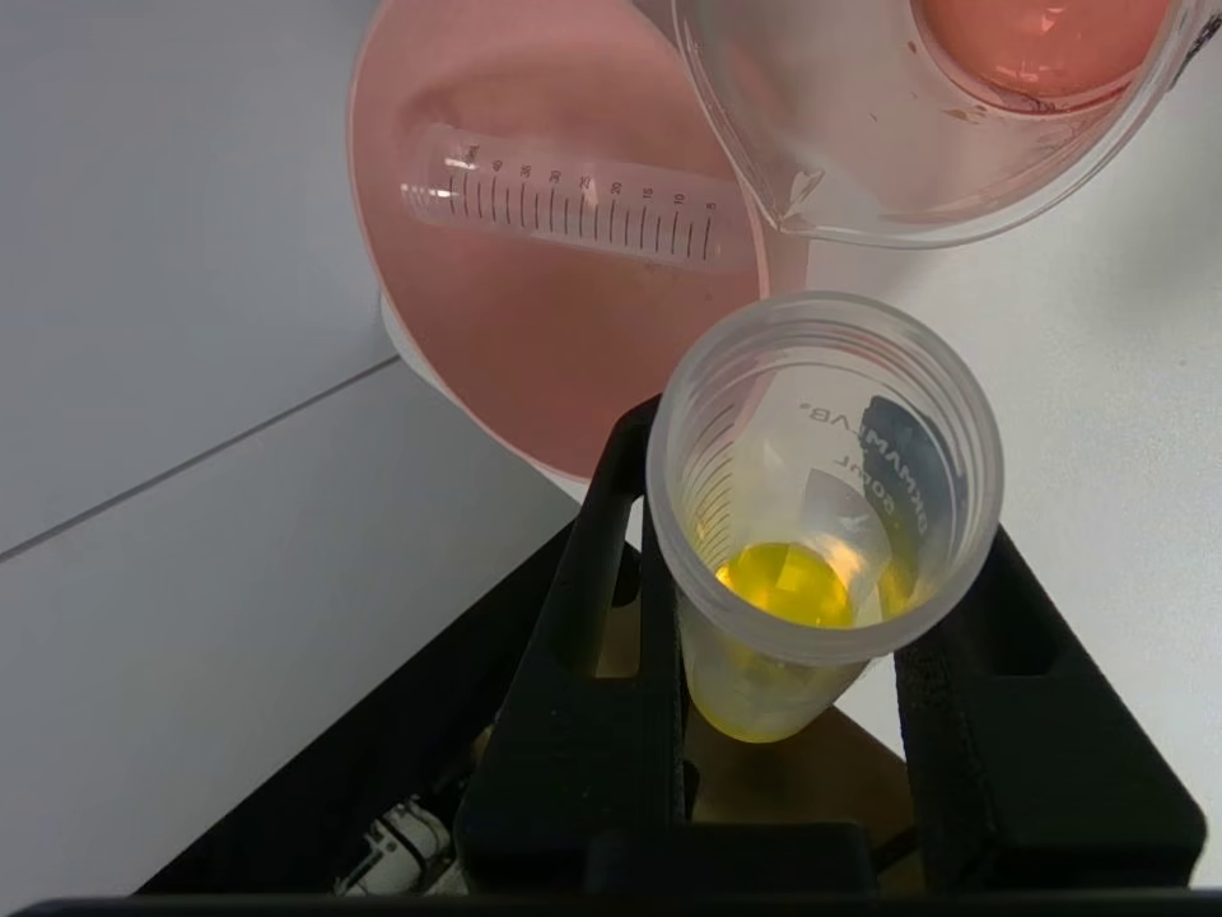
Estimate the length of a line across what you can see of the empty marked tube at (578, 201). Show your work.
Real span ~ 2.6 cm
Endpoints: (571, 244), (587, 158)
Apparent span = sqrt((587 - 571)**2 + (244 - 158)**2) = 87 px
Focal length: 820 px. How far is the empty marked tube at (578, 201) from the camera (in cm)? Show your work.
Distance = focal length * real span / apparent span = 820 * 2.6 / 87 = 24.5 cm
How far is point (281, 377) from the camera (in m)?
0.381
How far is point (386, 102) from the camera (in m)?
0.245
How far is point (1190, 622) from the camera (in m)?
0.262
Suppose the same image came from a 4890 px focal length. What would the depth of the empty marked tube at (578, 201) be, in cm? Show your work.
Distance = focal length * real span / apparent span = 4890 * 2.6 / 87 = 146.1 cm
